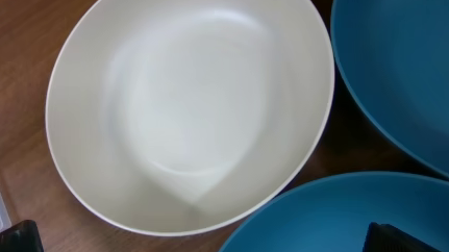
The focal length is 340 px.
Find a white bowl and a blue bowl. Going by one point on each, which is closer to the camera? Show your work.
White bowl: pixel (192, 80), depth ≈ 27.7 cm
Blue bowl: pixel (440, 21), depth ≈ 24.2 cm
Comparison: 24.2 < 27.7
Answer: blue bowl
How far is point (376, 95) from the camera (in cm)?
22.4
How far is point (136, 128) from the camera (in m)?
0.276
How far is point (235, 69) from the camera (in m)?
0.271
